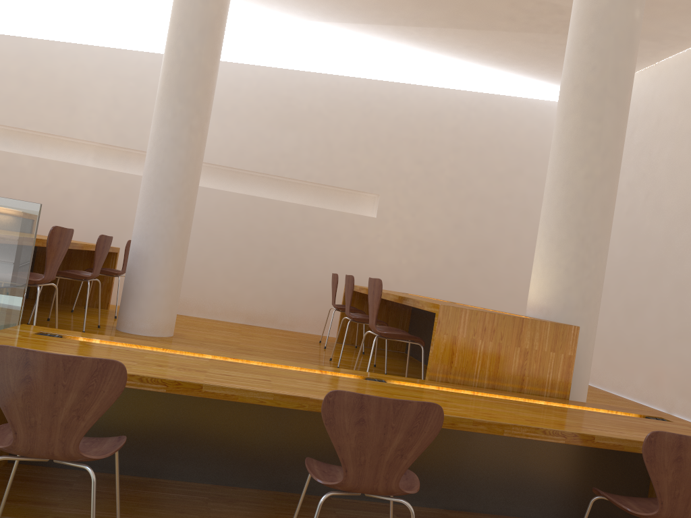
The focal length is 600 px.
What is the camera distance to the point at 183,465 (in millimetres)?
2735

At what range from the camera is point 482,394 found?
2.83m

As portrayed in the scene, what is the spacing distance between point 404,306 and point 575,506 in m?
3.29

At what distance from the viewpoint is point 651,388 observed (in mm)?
5089

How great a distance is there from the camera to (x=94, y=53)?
6.23m

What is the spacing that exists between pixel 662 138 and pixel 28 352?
5.55m

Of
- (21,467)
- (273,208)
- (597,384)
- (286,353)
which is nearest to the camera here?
(21,467)

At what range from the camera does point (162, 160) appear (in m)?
4.48

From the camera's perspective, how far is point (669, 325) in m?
5.00

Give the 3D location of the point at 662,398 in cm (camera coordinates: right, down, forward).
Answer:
(262, 115, 493)

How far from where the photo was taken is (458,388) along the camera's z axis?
286 centimetres

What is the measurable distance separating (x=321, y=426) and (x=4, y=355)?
152cm

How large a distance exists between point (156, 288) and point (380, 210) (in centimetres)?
294

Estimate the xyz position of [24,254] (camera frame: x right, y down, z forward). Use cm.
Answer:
(-143, -2, 267)

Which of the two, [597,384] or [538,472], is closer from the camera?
[538,472]

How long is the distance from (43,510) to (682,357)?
4.61 meters

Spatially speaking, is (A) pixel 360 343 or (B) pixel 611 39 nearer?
(B) pixel 611 39

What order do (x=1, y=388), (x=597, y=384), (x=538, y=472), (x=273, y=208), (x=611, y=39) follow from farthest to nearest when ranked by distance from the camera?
(x=273, y=208), (x=597, y=384), (x=611, y=39), (x=538, y=472), (x=1, y=388)

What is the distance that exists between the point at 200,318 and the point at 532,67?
4.43 m

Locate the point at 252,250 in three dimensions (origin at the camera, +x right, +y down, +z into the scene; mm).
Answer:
(-1008, -91, 6452)

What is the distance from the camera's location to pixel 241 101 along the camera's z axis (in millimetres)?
6449

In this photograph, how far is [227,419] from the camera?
109 inches
